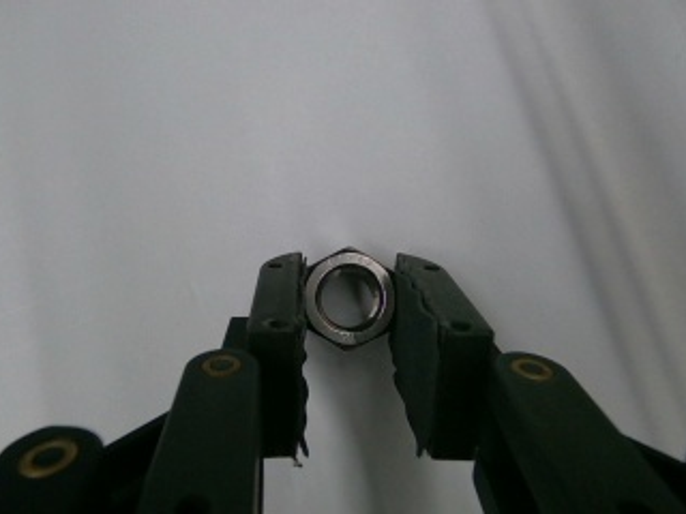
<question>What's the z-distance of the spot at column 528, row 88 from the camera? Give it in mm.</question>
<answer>Somewhere near 123mm.</answer>
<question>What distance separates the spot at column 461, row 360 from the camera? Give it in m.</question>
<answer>I'd say 0.071m.</answer>
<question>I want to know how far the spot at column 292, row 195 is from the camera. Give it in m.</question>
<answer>The spot at column 292, row 195 sits about 0.123m away.</answer>
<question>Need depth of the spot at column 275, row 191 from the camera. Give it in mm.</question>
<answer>Somewhere near 123mm.</answer>
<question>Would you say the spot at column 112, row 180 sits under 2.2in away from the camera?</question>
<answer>No.</answer>
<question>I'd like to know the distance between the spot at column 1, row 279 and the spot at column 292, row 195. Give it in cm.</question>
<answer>Straight line: 8.8cm.</answer>
